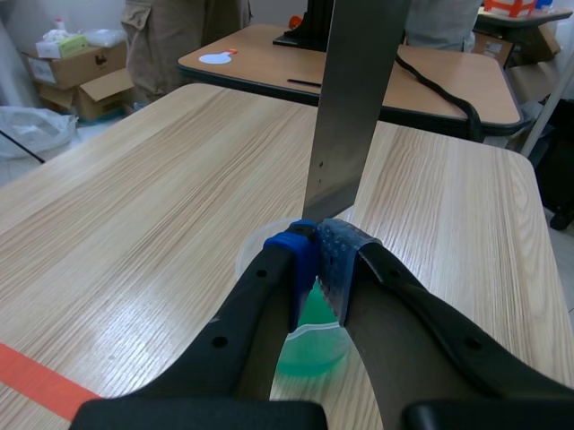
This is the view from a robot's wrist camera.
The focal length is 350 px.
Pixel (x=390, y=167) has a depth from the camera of 48.1cm.
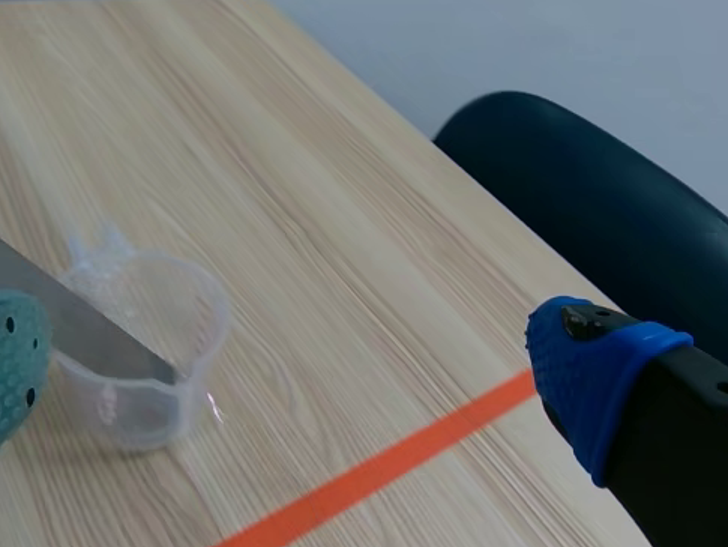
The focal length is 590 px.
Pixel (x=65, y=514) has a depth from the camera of 29.7cm.
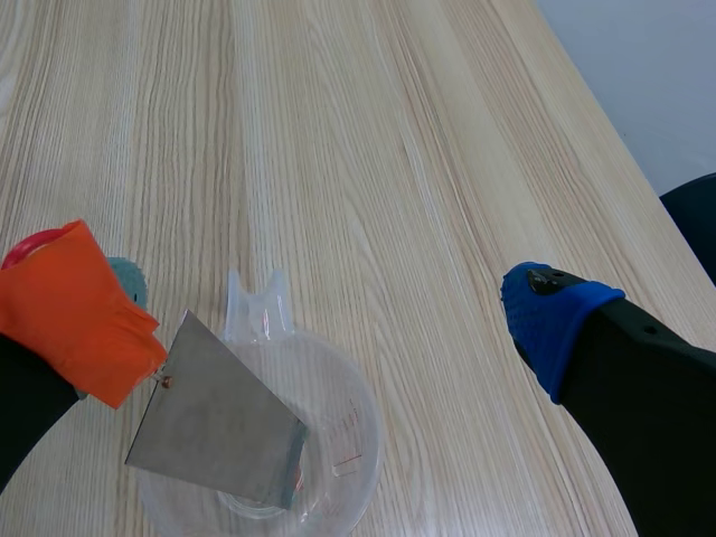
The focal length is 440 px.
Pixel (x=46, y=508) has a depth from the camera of 21.1cm.
